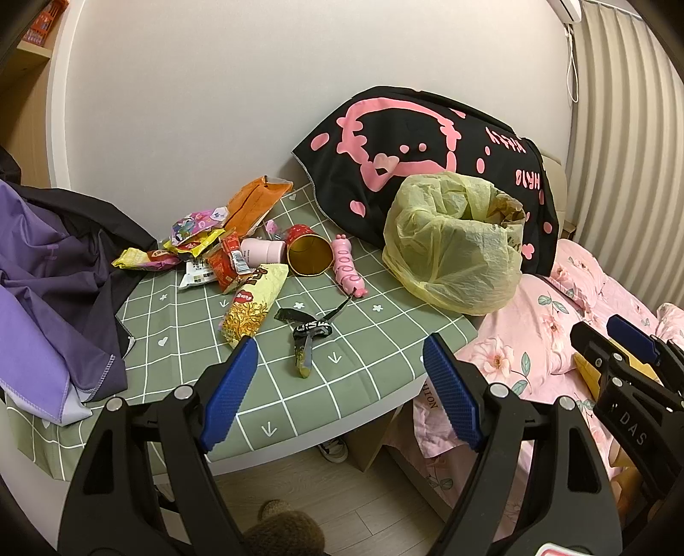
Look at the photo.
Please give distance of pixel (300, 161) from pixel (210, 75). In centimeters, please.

26

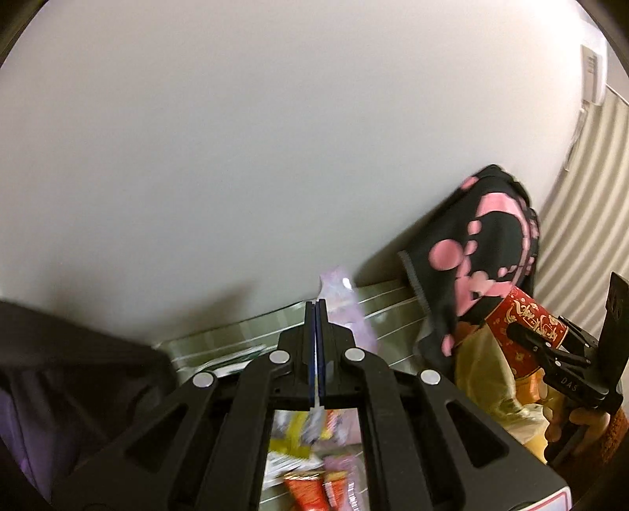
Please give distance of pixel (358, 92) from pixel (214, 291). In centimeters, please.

23

